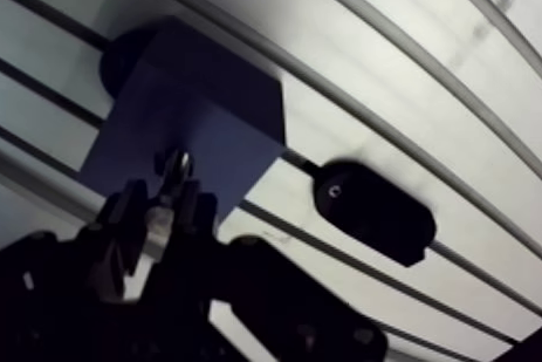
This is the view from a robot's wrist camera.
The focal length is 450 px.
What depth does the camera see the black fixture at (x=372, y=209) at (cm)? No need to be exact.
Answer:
29cm
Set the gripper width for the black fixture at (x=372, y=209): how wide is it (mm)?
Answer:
44mm
